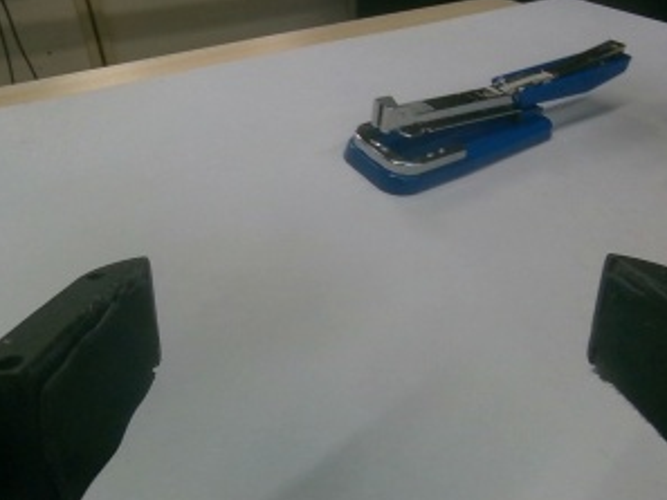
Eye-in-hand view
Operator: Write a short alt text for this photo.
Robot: An open blue stapler lies on a white tabletop beyond two black gripper fingers.
Operator: farther from camera: the blue stapler at pixel 474,117 than the spot at pixel 436,14? Yes or no?
Robot: No.
Operator: I need to know: is the spot at pixel 515,158 nearer the camera than the spot at pixel 528,330 is? Yes or no?
Robot: No.
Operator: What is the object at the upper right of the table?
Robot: It is a stapler that has been opened up.
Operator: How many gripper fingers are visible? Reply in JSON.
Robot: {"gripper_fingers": 2}
